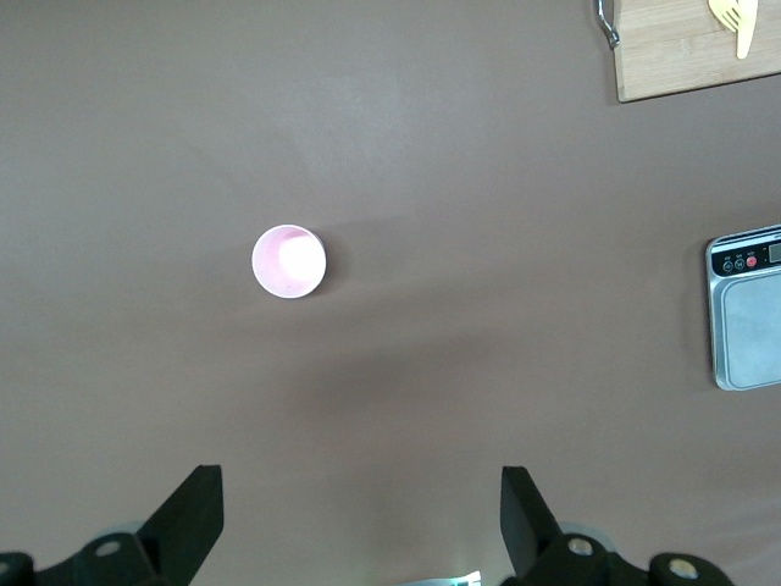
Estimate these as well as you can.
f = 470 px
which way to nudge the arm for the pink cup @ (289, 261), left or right My answer: left.
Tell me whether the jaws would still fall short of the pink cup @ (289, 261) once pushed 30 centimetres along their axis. yes
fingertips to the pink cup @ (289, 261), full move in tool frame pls The gripper should go 11.5 centimetres to the left, 7.0 centimetres up and 40.7 centimetres forward.
